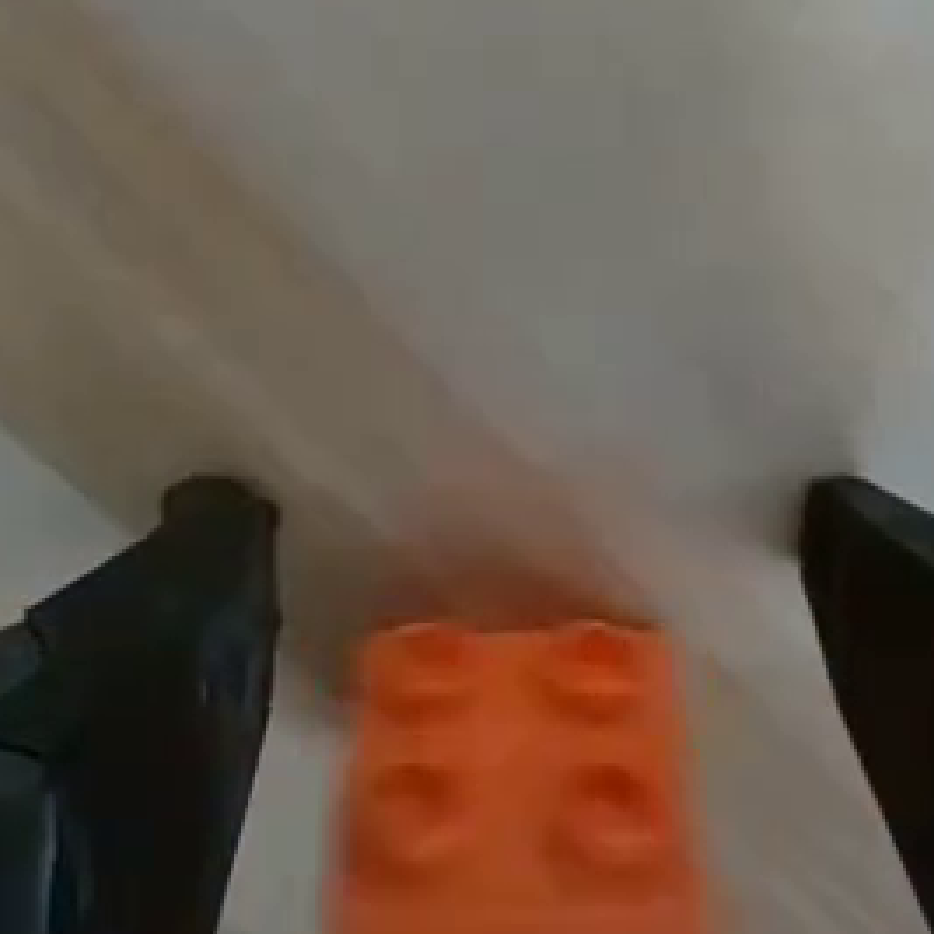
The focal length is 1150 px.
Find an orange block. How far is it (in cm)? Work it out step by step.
Position in the image: (515, 820)
Edges: (344, 790), (683, 790)
Size in the image = 683 - 344 = 339 px
Actual size ≈ 2.8 cm
Depth = focal length · actual size / size in the image = 1150 · 2.8 / 339 = 9.5 cm
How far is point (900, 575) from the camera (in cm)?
9.0
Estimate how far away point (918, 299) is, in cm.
9.2
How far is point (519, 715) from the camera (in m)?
0.099
